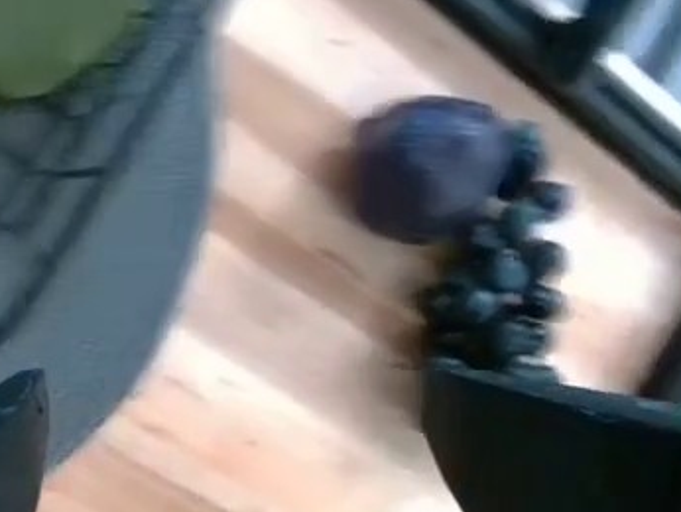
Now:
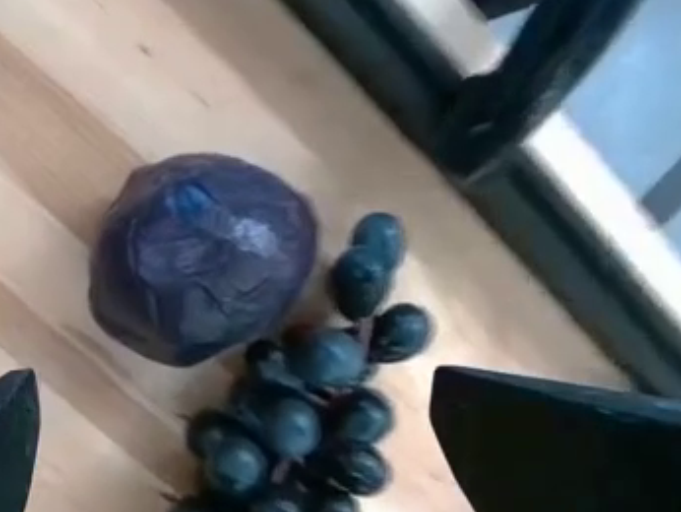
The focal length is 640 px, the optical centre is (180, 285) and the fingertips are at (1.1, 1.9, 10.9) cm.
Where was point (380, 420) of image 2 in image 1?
[562, 263]
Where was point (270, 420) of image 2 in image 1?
[489, 272]
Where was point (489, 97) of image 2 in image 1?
[579, 29]
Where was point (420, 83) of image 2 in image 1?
[526, 29]
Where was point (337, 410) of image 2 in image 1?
[534, 256]
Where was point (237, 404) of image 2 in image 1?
[449, 277]
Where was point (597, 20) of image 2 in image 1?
out of view
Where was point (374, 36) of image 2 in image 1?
[486, 0]
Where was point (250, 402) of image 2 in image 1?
[468, 267]
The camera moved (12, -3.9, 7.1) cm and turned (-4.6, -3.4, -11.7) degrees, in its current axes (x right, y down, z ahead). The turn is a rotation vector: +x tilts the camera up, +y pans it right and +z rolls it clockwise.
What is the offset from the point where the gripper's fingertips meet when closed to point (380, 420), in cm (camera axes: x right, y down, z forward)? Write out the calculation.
Same point in image 1: (562, 263)
Lens distortion: small
Corrected for the turn = (562, 263) rotated by (4.6, 3.4, 11.7) degrees = (617, 295)
Parallax in x = 617 - 380 = 237 px
Pixels from centre = 617 - 180 = 437 px
Depth = (focal length * move right - pixels from centre * move ahead) / parallax = (640 * 12 - 437 * 7.1) / 237 = (7680 - 3102.7) / 237 = 4577.3 / 237 = 19.3 cm
Right of the camera = (x - centre x) * depth / focal length = (380 - 180) * 19.3 / 640 = 6.0 cm
Down from the camera = (y - centre y) * depth / focal length = (420 - 285) * 19.3 / 640 = 4.1 cm
From the fingertips = (right, down, depth) - fingertips = (6.0, 4.1, 19.3) - (1.1, 1.9, 10.9) = (4.9, 2.2, 8.4) cm
Between the fingers? no
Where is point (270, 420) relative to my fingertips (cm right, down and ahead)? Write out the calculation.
Same point in image 1: (489, 272)
Lens distortion: small
Corrected for the turn = (489, 272) rotated by (4.6, 3.4, 11.7) degrees = (539, 289)
Parallax in x = 539 - 270 = 269 px
Pixels from centre = 539 - 180 = 359 px
Depth = (focal length * move right - pixels from centre * move ahead) / parallax = (640 * 12 - 359 * 7.1) / 269 = (7680 - 2548.9) / 269 = 5131.1 / 269 = 19.1 cm
Right of the camera = (x - centre x) * depth / focal length = (270 - 180) * 19.1 / 640 = 2.7 cm
Down from the camera = (y - centre y) * depth / focal length = (420 - 285) * 19.1 / 640 = 4.0 cm
From the fingertips = (right, down, depth) - fingertips = (2.7, 4.0, 19.1) - (1.1, 1.9, 10.9) = (1.6, 2.1, 8.2) cm
Between the fingers? no
